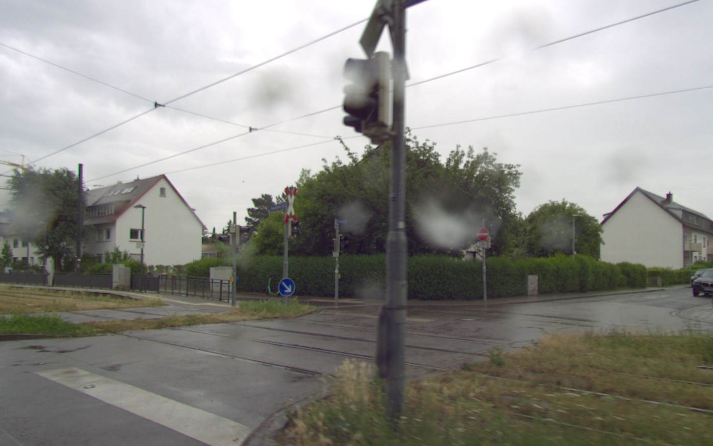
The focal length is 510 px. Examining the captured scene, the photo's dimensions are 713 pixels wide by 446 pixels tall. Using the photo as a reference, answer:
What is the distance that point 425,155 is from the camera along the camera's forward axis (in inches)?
996

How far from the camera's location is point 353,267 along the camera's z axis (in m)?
25.3

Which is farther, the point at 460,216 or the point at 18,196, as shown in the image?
the point at 18,196

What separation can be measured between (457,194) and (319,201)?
780 cm

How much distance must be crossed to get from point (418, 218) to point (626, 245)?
5525 centimetres

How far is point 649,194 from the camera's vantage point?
216 feet

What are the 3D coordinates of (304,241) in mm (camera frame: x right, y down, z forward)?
(-2839, 1018, 27911)

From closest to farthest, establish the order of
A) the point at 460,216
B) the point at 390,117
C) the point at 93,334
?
1. the point at 390,117
2. the point at 93,334
3. the point at 460,216

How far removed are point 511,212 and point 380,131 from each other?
23.7m

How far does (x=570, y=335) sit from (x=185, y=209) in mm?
58788

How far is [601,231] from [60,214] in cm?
5240

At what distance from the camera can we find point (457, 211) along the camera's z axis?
2859 cm

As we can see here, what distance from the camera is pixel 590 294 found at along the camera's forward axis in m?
30.5

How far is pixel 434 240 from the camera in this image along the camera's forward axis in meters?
26.5

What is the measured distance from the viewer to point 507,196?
26848 millimetres

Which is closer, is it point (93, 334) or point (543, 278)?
point (93, 334)

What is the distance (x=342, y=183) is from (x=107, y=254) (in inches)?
1342

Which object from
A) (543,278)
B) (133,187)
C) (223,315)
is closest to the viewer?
(223,315)

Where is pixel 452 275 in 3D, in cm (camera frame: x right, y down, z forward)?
(451, 239, 2336)

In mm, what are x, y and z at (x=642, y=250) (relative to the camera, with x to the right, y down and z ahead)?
(37895, 3565, 65678)

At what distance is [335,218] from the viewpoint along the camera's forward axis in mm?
27026

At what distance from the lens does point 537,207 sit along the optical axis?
3933 cm

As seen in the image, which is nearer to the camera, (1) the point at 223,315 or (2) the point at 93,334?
(2) the point at 93,334
